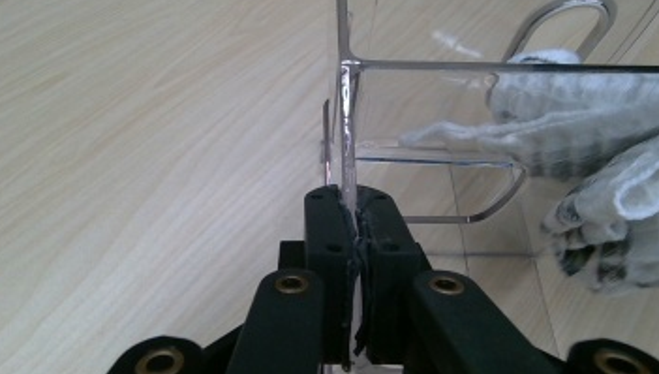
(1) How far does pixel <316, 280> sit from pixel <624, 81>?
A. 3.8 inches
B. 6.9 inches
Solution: A. 3.8 inches
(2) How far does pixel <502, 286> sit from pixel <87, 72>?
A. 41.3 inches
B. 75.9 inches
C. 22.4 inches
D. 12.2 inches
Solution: D. 12.2 inches
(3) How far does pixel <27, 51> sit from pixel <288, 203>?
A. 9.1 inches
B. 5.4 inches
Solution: A. 9.1 inches
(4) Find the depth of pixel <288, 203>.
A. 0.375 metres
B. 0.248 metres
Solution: B. 0.248 metres
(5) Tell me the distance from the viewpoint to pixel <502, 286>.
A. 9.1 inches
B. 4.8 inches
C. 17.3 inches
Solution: A. 9.1 inches
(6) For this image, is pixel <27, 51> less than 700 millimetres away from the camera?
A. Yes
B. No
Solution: A. Yes
